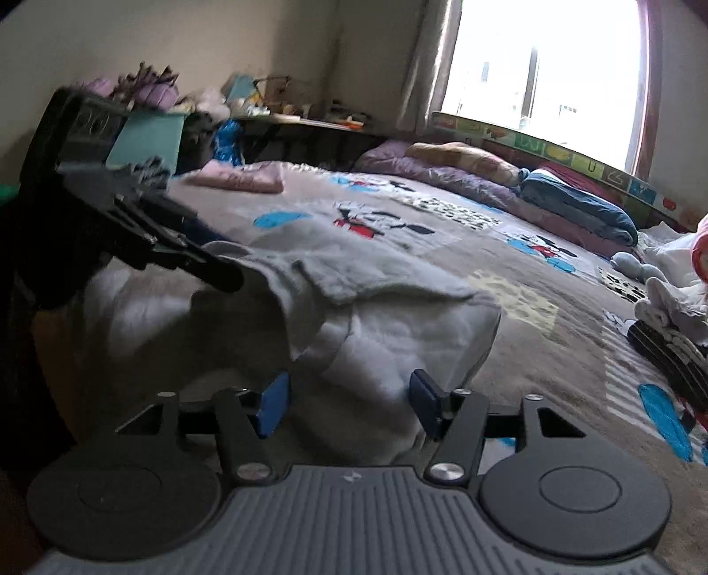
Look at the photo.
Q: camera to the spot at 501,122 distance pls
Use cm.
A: ~153.0 centimeters
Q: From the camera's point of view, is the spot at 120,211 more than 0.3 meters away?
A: nope
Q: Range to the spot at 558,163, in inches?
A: ~52.3 inches
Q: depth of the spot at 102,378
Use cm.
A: ~17.4 centimeters
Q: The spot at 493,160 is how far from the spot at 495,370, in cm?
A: ~133.6 centimeters
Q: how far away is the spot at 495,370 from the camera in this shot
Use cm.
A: ~26.0 centimeters
